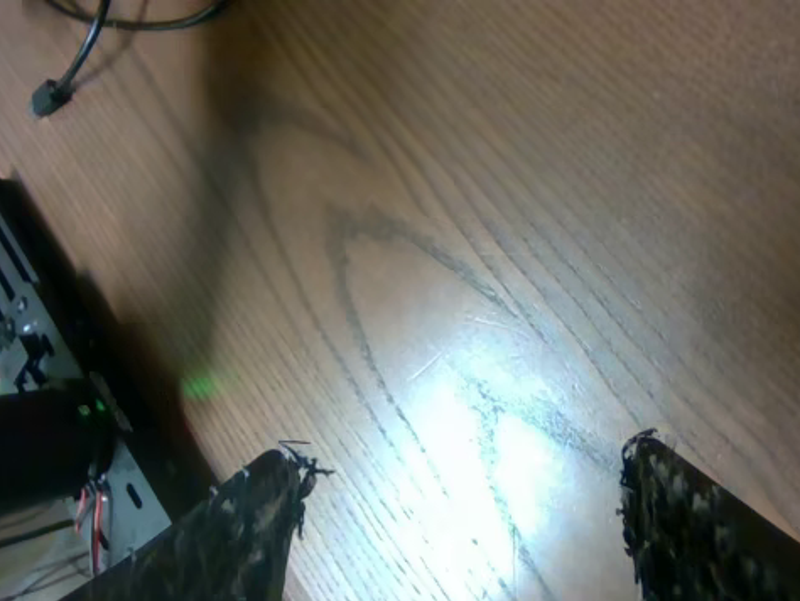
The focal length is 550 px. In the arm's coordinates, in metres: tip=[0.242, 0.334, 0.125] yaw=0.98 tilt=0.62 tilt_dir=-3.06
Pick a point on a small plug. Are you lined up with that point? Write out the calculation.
Small plug: pixel (51, 98)
Spot straight below the gripper: (589, 403)
Offset right in the picture ≈ -0.345 m
Offset up in the picture ≈ 0.180 m
Picture right, in the arm's axes = (cos(yaw), sin(yaw)) = (cos(0.98), sin(0.98)) = (0.557, 0.830)
Picture up, in the arm's axes = (-sin(yaw), cos(yaw)) = (-0.830, 0.557)
Move = offset right × picture right + offset up × picture up = -0.345 × (0.557, 0.830) + 0.180 × (-0.830, 0.557) = (-0.342, -0.186) m
New position = tip + move = (0.242, 0.334) + (-0.342, -0.186) = (-0.100, 0.148) m
Distance to move = √((-0.342)² + (-0.186)²) = 0.389 m
Lined up (within 0.02 m)? 0.389 ≥ 0.02, so no
